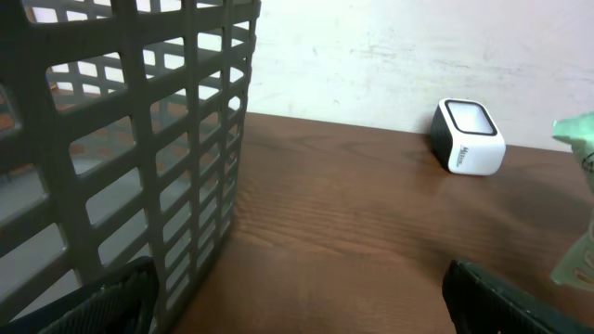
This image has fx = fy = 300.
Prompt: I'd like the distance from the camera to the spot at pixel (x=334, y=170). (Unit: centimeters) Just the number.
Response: 46

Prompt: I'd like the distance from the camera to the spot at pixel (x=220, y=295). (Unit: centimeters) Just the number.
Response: 27

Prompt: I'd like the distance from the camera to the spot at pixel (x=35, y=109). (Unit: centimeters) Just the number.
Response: 8

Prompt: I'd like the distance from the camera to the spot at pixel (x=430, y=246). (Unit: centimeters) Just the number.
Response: 35

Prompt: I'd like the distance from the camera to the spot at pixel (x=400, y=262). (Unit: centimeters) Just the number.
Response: 32

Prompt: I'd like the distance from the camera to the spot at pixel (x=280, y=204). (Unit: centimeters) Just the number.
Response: 38

